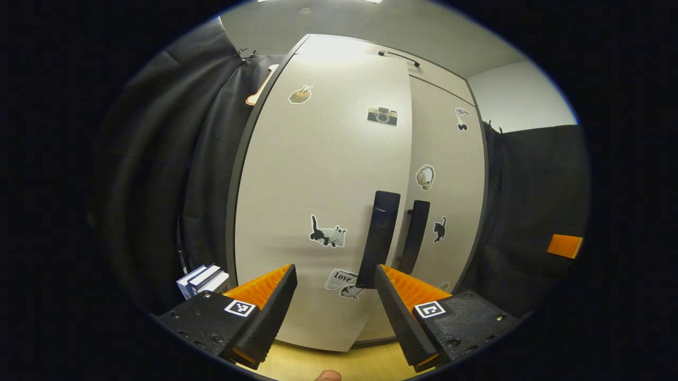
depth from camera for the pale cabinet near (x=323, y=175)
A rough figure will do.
231 millimetres
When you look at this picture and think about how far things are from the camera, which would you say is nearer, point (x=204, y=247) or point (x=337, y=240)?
point (x=337, y=240)
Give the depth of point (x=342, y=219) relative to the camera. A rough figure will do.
229 millimetres
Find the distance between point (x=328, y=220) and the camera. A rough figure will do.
229 millimetres
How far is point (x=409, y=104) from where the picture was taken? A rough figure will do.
228 millimetres
